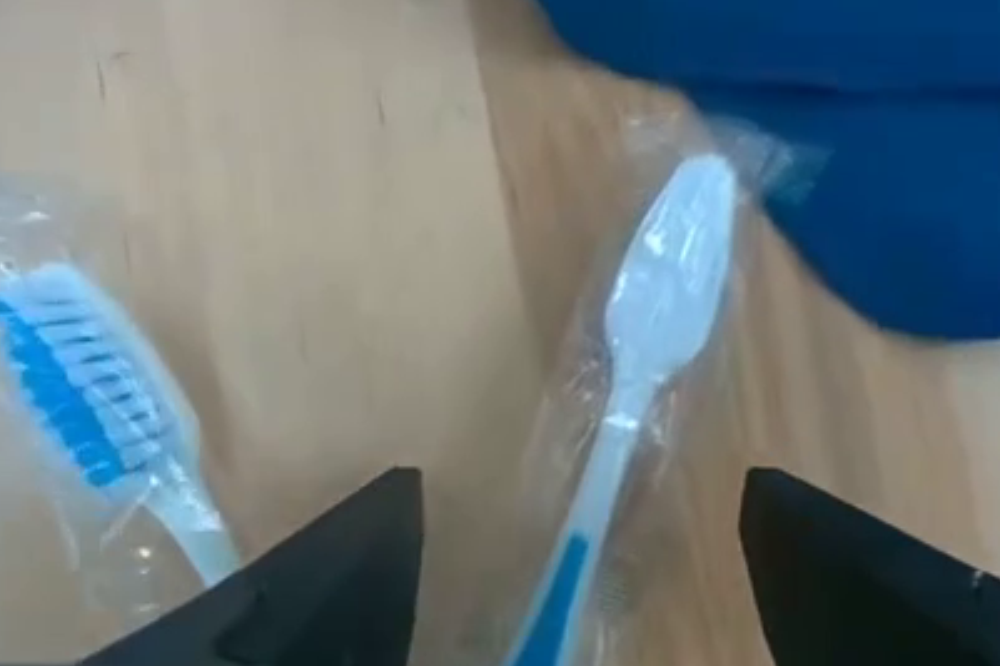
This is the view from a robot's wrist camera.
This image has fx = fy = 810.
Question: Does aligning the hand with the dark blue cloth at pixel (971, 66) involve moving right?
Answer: yes

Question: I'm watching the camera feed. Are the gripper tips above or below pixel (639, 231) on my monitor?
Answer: below

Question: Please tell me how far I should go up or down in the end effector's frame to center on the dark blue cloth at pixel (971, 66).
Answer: up by 2.1 inches

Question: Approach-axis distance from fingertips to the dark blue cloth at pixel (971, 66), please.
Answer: 1.6 inches

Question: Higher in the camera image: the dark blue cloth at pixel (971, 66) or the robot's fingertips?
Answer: the dark blue cloth at pixel (971, 66)

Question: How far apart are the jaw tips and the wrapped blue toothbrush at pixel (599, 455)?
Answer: 0.3 inches

